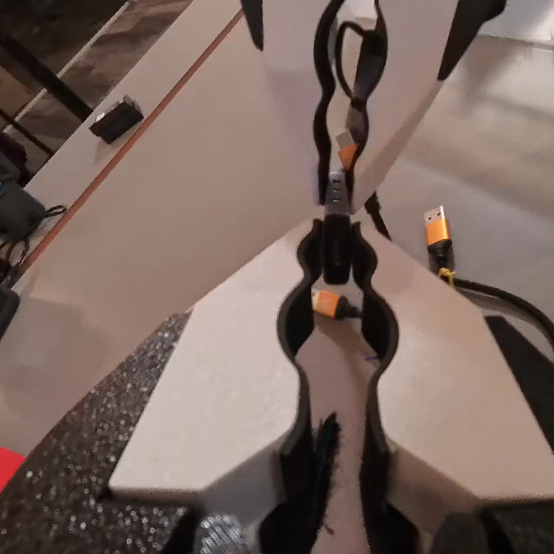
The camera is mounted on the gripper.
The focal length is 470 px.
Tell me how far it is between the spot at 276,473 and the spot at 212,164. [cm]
41.1 cm

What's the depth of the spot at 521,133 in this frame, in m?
0.276 m

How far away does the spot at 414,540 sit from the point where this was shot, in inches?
7.7 in

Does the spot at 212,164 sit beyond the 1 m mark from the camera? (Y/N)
N

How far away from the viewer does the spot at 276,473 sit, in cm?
7.2 cm

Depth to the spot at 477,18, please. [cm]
13.6 cm

